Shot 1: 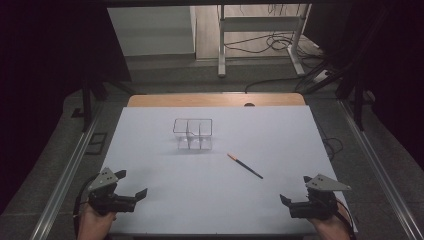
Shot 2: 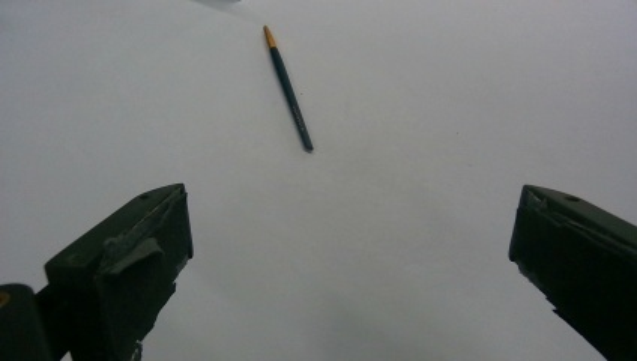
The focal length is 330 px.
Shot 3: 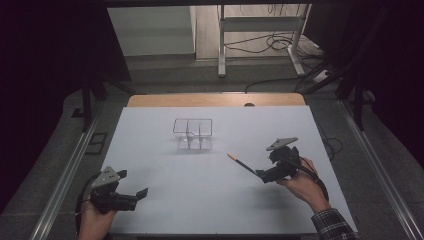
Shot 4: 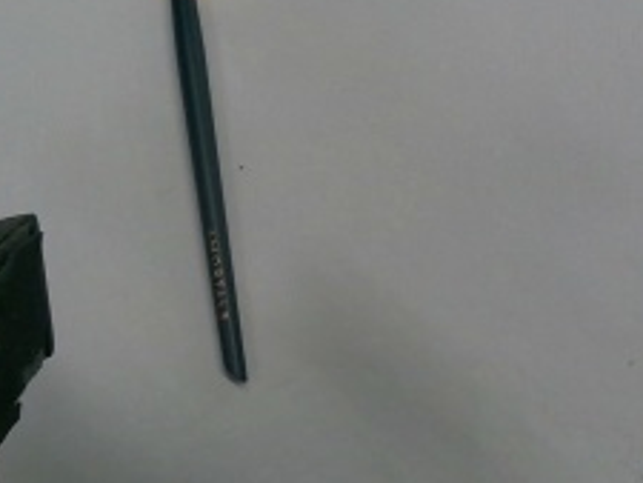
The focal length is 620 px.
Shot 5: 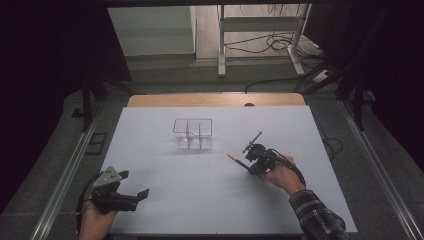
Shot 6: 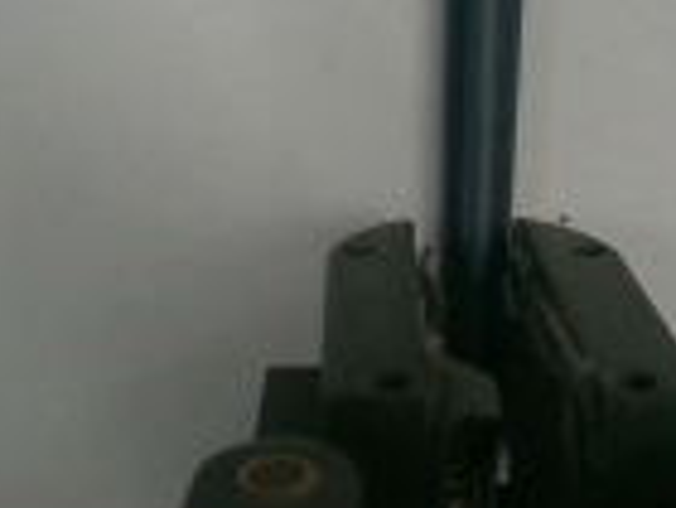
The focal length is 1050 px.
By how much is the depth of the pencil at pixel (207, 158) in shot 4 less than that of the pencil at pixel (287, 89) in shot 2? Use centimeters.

7.8 cm

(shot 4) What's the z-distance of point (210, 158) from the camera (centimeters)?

16.6 cm

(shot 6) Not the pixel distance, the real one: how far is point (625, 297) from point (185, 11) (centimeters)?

5.7 cm

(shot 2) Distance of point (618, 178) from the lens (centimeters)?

20.0 cm

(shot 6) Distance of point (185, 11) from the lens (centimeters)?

11.2 cm

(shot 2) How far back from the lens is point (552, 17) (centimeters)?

30.5 cm

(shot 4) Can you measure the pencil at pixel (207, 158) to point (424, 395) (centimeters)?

8.3 cm

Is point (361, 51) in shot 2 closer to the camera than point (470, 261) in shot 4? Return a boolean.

False

